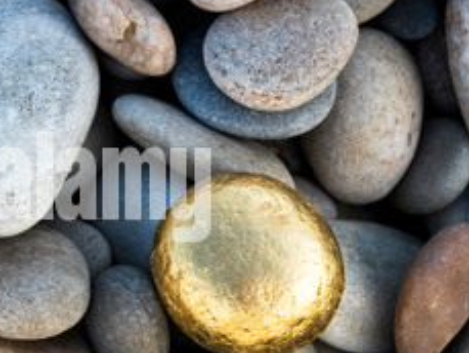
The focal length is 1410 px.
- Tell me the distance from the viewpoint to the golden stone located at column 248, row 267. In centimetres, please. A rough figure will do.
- Looks like 42 cm.
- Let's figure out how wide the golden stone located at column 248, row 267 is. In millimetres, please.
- The golden stone located at column 248, row 267: about 59 mm.
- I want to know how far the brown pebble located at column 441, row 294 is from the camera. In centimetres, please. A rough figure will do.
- 46 cm or so.
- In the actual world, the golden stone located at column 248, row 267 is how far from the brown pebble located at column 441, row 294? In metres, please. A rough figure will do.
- Just about 0.08 m.
